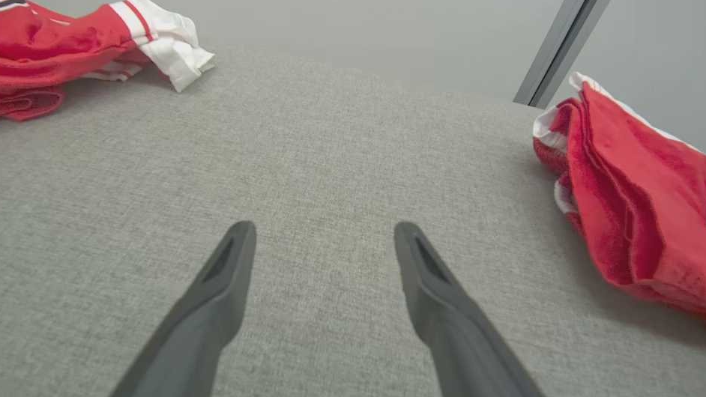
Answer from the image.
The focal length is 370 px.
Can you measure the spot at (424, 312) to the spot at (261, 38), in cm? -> 69.7
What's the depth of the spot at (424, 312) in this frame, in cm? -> 8.0
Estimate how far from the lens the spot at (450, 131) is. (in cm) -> 29.3
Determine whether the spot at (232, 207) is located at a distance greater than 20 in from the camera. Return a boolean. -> False
